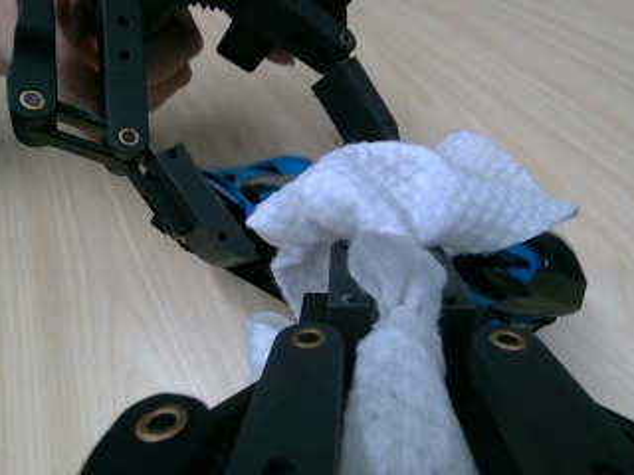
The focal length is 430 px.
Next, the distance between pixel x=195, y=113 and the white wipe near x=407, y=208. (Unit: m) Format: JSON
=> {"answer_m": 0.211}
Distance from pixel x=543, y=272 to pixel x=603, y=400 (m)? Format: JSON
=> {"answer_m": 0.073}
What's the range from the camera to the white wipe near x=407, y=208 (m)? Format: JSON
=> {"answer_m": 0.092}
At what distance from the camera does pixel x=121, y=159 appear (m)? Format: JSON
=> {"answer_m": 0.123}
